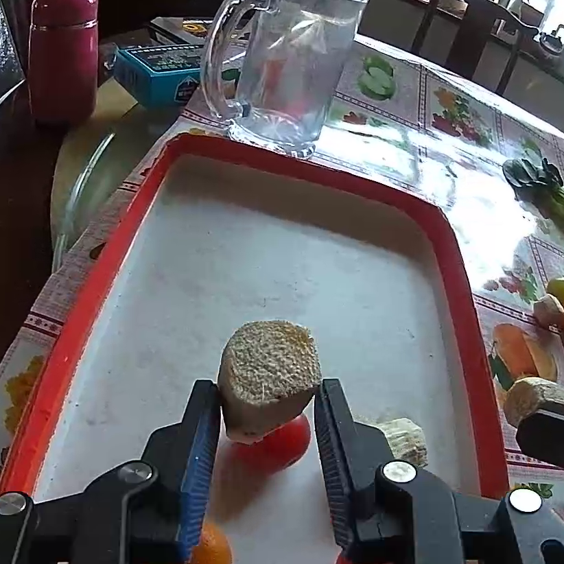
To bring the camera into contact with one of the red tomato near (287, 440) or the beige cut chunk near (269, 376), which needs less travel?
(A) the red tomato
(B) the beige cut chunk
B
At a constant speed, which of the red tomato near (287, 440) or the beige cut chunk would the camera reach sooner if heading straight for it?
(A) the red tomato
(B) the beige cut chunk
B
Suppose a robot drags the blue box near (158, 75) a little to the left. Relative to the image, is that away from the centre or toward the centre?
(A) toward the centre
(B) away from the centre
B
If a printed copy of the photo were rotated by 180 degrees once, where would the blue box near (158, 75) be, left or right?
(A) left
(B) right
B
